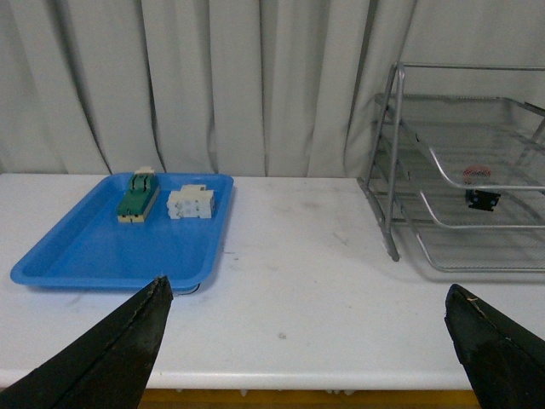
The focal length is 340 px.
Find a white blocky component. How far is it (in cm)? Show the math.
Pixel: (193, 200)
Opposite edges: (168, 201), (214, 201)
Span in the image = 214 - 168 = 46 px
Physical span ≈ 8.0 cm
Distance from the camera = focal length * physical span / span in the image = 340 * 8.0 / 46 = 59.1 cm
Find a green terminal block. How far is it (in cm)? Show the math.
Pixel: (134, 206)
Opposite edges: (127, 191), (153, 203)
Span in the image = sqrt((153 - 127)^2 + (203 - 191)^2) = 29 px
Physical span ≈ 5.2 cm
Distance from the camera = focal length * physical span / span in the image = 340 * 5.2 / 29 = 61.0 cm
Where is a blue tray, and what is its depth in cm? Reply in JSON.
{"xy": [95, 251], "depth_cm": 53.2}
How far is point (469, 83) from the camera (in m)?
0.630
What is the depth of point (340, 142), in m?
0.696
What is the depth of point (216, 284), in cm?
47.1
